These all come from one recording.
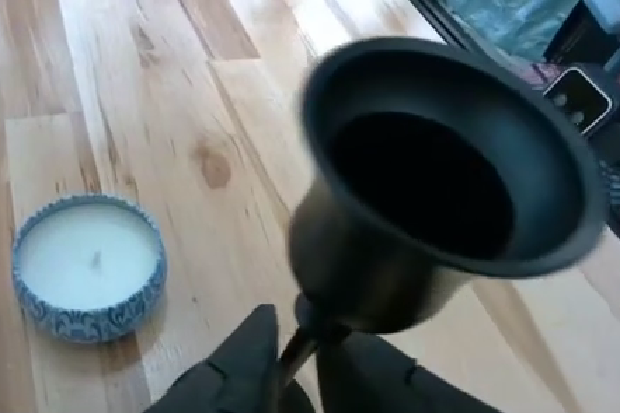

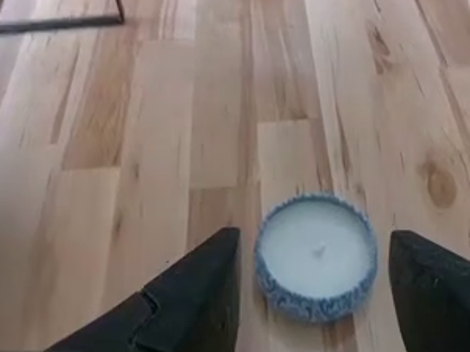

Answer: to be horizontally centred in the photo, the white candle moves left.
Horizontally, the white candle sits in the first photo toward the left.
